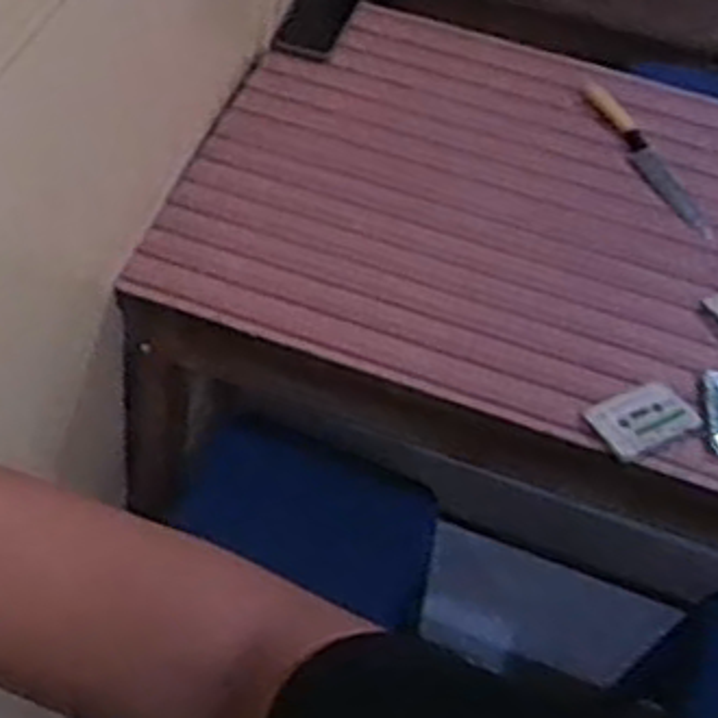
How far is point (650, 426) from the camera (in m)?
1.20
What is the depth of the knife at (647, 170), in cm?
144.2
